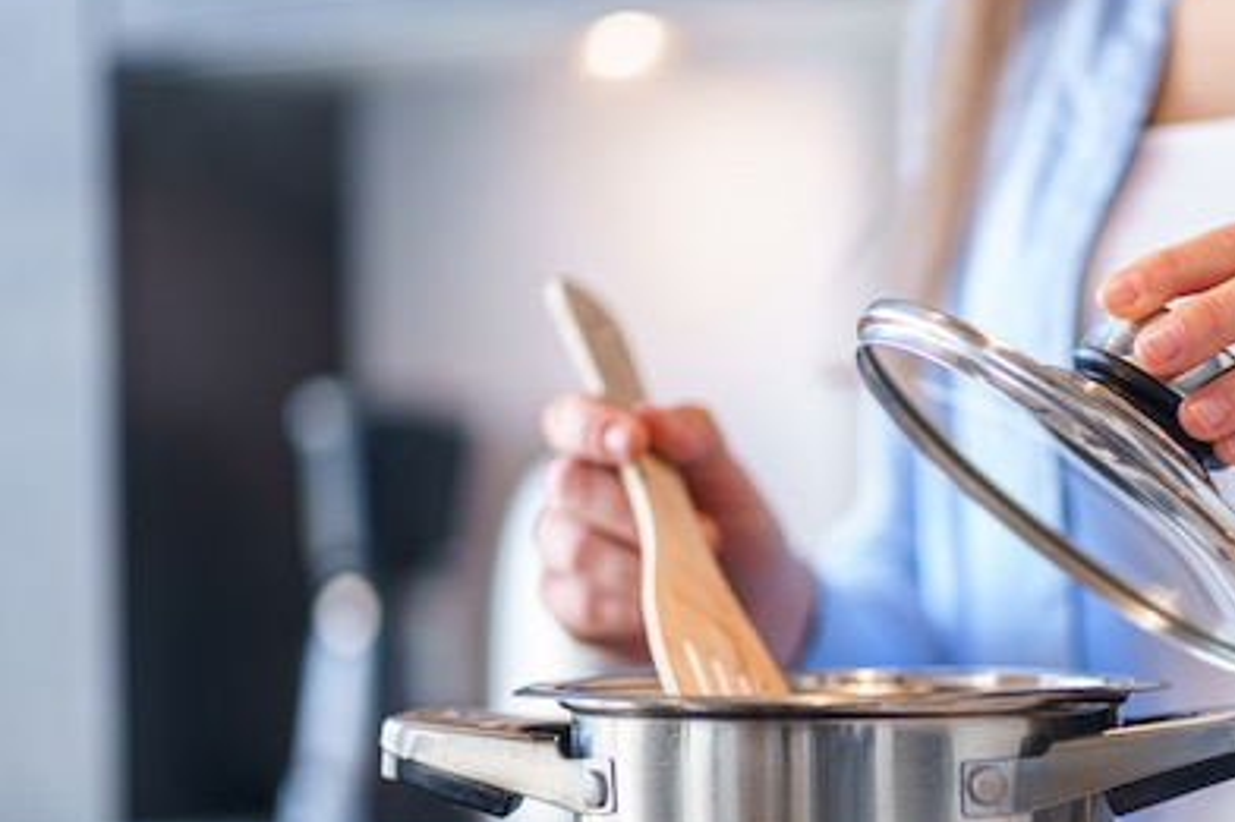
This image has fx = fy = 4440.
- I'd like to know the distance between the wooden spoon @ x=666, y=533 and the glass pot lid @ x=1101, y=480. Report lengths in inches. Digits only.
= 10
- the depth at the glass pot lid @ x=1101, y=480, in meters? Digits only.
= 1.42
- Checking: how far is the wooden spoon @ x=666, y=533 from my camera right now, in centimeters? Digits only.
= 161
